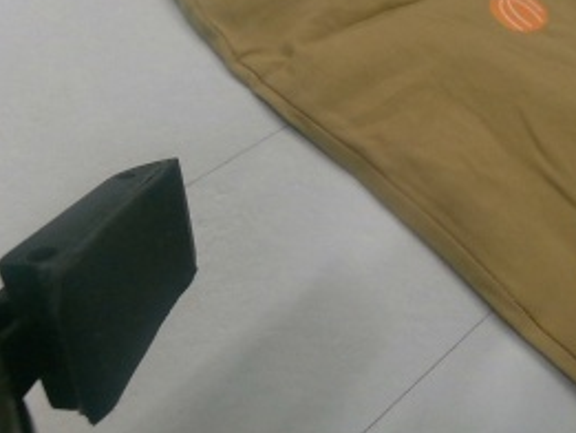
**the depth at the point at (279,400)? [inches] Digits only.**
5.1

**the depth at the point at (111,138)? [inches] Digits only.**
6.9

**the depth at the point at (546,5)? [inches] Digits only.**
7.8

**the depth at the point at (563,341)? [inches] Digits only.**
5.2

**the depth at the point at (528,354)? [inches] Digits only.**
5.2

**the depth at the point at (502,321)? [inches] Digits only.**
5.4

